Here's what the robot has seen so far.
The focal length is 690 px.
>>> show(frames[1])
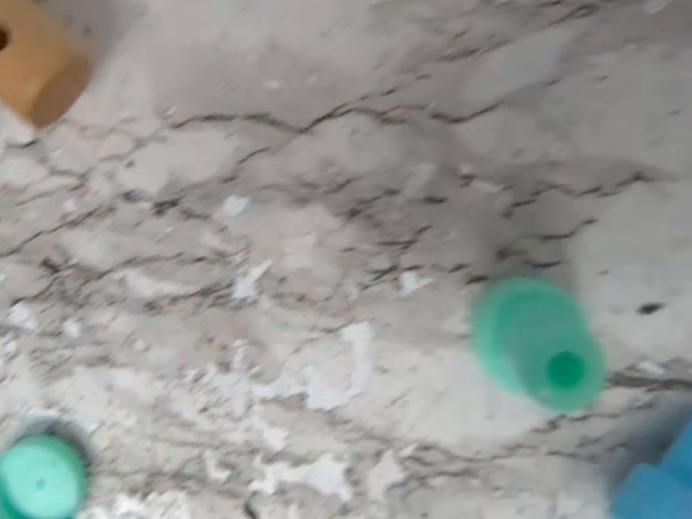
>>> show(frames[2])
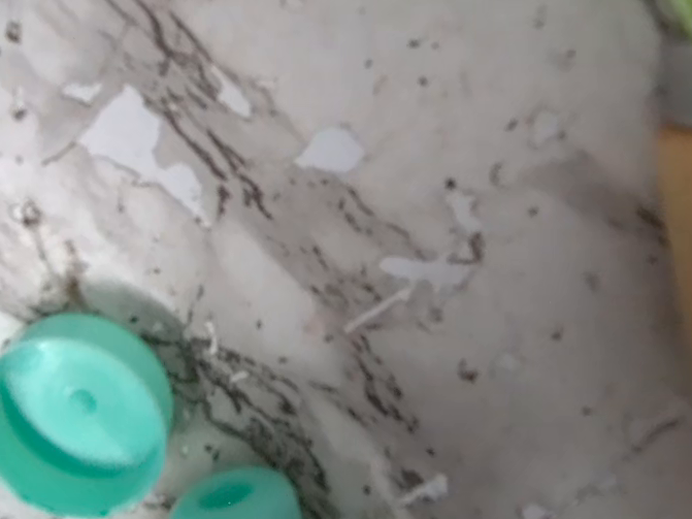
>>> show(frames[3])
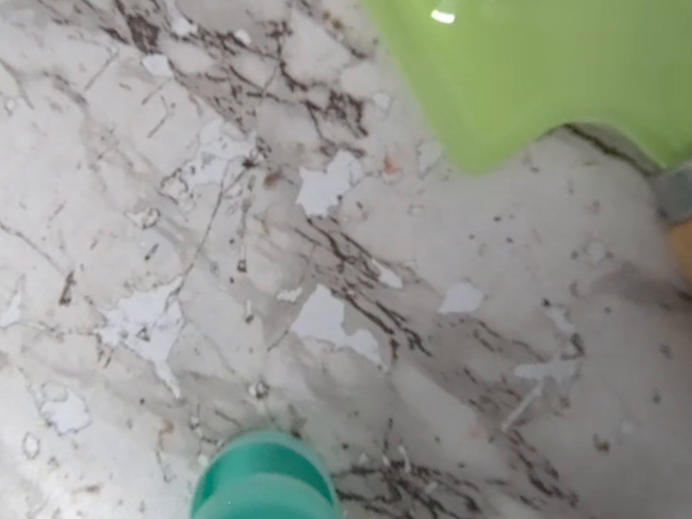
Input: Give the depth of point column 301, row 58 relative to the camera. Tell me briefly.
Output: Close to 12.9cm.
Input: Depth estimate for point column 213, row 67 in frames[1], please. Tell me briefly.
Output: Its depth is about 17.8cm.
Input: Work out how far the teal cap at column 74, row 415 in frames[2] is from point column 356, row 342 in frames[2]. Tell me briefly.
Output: It's about 4.1cm.
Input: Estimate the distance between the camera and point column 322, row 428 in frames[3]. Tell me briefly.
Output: The depth is 13.0cm.
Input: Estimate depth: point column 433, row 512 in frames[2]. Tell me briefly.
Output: Roughly 10.5cm.
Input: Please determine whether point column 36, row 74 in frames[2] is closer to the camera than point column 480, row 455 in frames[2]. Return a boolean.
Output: True
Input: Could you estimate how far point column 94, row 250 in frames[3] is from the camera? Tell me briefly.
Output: It's 12.8cm away.
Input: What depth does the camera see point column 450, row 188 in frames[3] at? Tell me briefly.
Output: About 13.0cm from the camera.
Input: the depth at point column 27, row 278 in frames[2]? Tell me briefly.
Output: 8.9cm from the camera.
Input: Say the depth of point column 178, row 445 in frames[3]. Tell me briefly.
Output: Close to 12.9cm.
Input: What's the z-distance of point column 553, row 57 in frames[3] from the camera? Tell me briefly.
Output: 12.4cm.
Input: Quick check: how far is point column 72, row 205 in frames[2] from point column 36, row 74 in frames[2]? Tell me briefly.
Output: About 1.6cm.
